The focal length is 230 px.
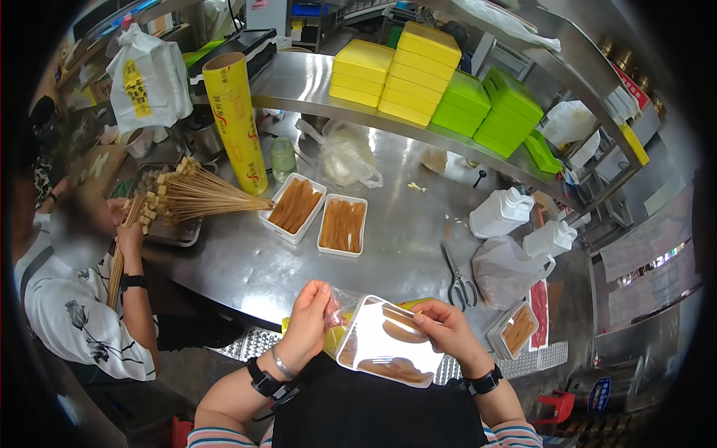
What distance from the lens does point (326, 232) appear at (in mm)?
614

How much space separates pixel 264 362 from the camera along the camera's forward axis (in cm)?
26.2

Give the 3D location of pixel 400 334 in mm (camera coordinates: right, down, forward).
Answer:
(62, 176, 329)

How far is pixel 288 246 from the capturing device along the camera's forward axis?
59.2 centimetres

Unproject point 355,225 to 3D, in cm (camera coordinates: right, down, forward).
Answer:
(-1.5, 0.8, 64.5)

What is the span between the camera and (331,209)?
641mm

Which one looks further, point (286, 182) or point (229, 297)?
point (286, 182)

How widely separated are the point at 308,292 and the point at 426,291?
1.231 feet

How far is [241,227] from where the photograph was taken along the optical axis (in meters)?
0.594

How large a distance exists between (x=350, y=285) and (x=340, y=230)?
0.154 metres

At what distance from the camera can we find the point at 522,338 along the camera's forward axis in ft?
1.691

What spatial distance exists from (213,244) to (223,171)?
0.341 meters

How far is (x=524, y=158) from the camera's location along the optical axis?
0.511 metres

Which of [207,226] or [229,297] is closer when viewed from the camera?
[229,297]

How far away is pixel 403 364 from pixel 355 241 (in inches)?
14.55

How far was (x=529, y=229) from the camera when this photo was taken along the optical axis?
77.5 centimetres

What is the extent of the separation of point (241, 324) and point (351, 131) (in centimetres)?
110.6

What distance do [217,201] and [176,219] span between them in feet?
0.596

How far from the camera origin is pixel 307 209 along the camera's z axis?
1.942 ft

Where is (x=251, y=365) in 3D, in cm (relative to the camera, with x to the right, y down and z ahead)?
(-16.0, 20.8, 25.8)
